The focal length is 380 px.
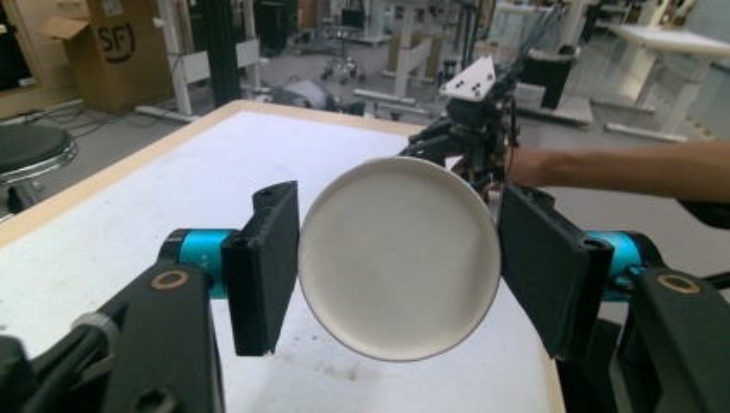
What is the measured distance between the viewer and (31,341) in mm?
278

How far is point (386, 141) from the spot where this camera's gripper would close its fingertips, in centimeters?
55.1

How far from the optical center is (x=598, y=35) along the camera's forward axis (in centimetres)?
412.2

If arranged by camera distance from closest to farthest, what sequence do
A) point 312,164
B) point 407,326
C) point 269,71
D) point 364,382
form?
point 407,326 → point 364,382 → point 312,164 → point 269,71

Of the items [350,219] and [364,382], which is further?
[364,382]

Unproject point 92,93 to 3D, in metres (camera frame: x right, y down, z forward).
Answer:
(-1.703, -0.702, 2.308)

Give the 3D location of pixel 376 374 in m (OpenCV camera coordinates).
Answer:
(0.008, 0.125, 0.277)

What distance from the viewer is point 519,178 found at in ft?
1.52

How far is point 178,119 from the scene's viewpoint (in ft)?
7.43

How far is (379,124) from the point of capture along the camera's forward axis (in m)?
0.72

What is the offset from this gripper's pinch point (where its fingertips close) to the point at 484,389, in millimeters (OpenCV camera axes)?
(78, 128, 160)

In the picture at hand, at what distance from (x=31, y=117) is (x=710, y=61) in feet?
14.37

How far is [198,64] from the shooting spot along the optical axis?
2196mm

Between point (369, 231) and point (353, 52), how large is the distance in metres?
4.49

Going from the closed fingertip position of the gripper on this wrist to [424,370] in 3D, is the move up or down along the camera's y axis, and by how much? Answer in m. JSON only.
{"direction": "down", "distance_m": 0.117}

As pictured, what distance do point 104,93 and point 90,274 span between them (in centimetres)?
247.2

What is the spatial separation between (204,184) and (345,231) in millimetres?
437

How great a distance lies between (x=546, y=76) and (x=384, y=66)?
1.66m

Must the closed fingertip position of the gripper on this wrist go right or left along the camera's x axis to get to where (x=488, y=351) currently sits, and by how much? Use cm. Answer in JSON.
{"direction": "right", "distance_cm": 9.0}

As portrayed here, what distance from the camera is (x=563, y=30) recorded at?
3028mm

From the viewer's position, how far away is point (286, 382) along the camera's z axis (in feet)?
0.87

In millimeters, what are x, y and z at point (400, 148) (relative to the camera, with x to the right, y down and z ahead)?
(58, -96, 626)

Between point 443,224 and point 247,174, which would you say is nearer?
point 443,224

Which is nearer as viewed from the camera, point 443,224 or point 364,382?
point 443,224

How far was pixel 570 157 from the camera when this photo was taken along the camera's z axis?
454 mm

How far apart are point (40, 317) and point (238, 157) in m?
0.32

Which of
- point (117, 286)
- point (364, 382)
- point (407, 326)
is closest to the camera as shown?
point (407, 326)
